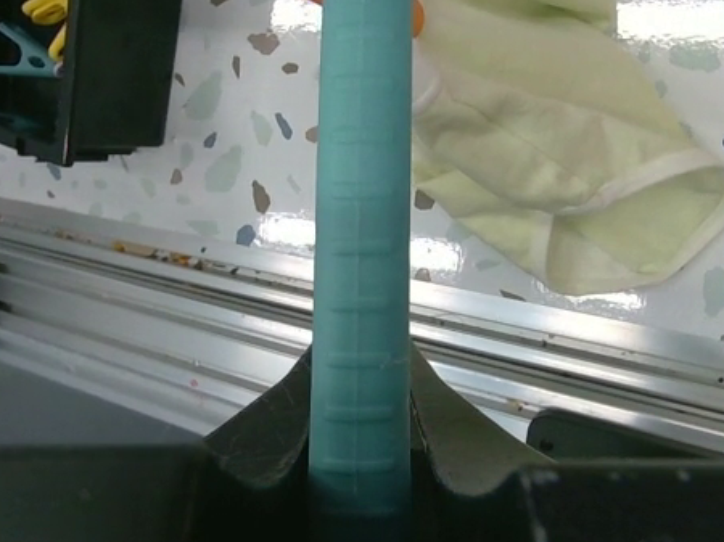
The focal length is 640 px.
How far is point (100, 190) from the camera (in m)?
0.421
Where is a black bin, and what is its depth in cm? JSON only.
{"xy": [98, 111], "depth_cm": 33.4}
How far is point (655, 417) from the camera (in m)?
0.290
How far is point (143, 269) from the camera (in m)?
0.416
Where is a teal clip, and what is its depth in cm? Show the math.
Pixel: (34, 63)
Opposite edges: (23, 76), (29, 35)
Size in the image = √((29 - 23)² + (76 - 35)²) = 41 px
Real size ≈ 2.7 cm
Depth = focal length × real size / size in the image = 640 × 2.7 / 41 = 42.1 cm
